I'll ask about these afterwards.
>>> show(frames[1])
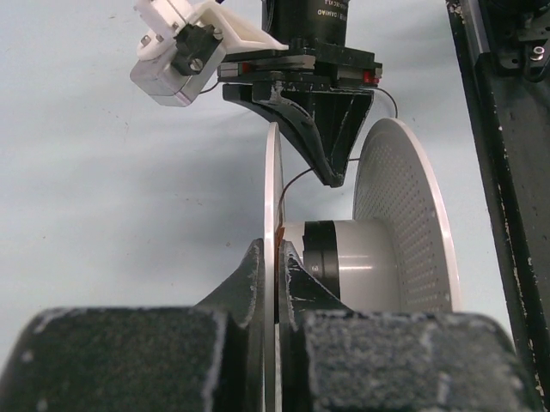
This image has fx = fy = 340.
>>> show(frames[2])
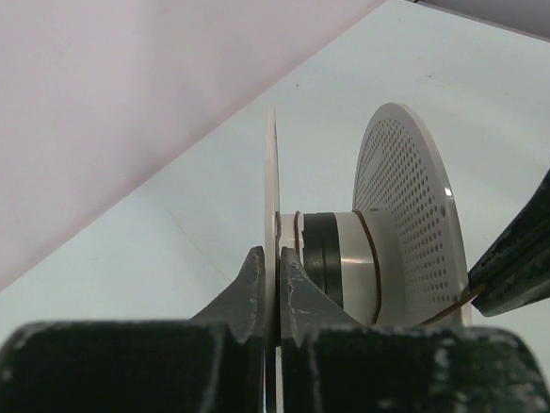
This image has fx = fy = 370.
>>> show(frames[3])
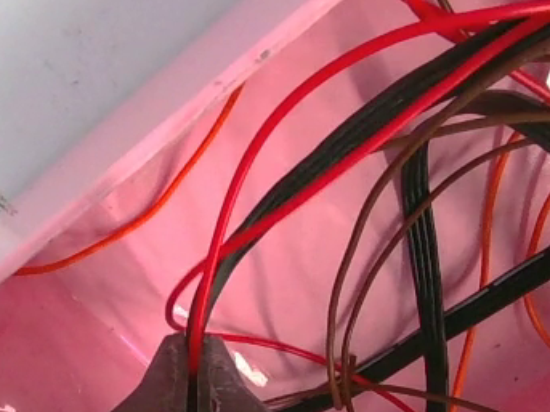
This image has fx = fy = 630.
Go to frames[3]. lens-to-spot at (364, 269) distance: 0.175 m
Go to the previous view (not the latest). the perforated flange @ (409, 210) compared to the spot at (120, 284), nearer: The perforated flange @ (409, 210)
